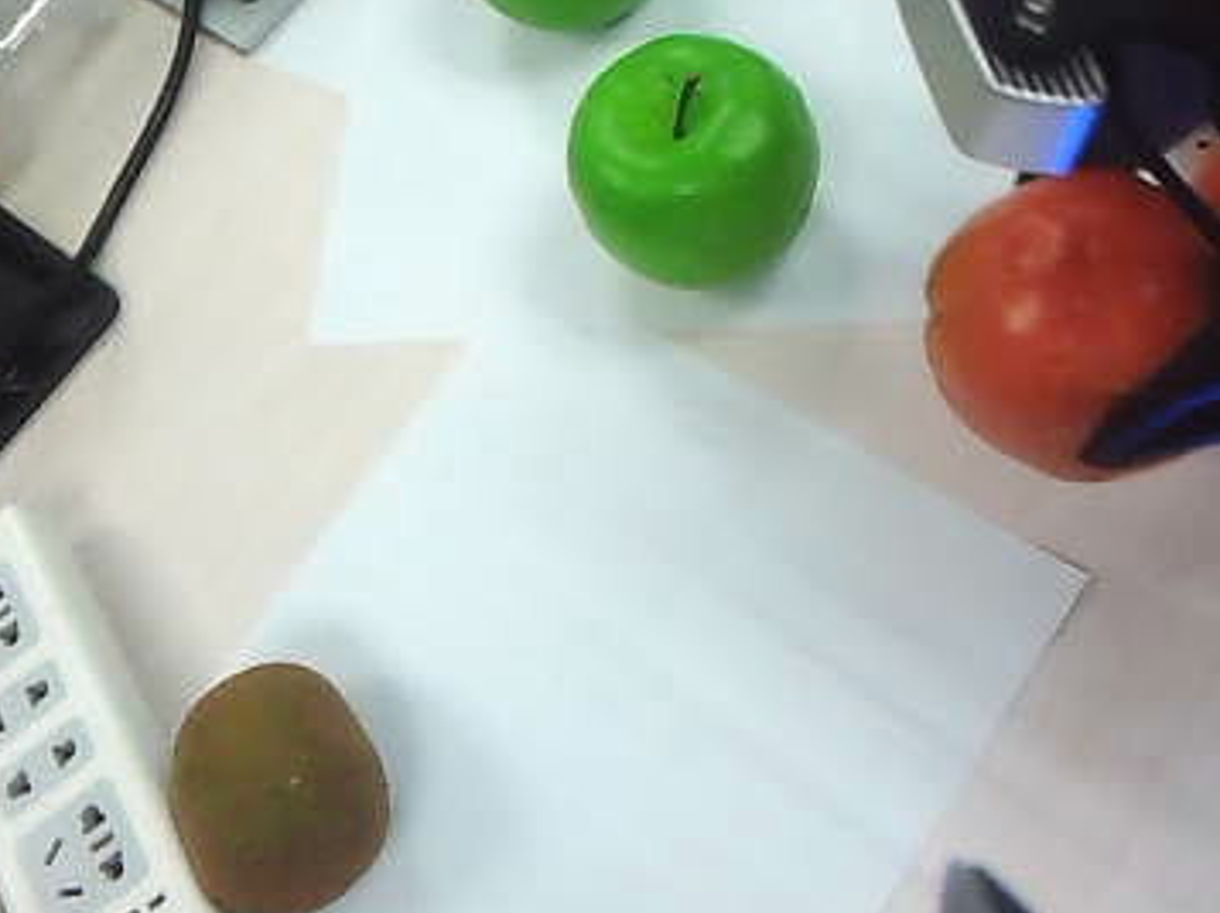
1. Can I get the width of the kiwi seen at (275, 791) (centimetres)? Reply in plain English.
A gripper closing on the kiwi seen at (275, 791) needs an opening of about 5.9 centimetres.
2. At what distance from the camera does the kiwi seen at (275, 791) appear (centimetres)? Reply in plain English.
The estimated depth of the kiwi seen at (275, 791) from the camera is 43.6 centimetres.
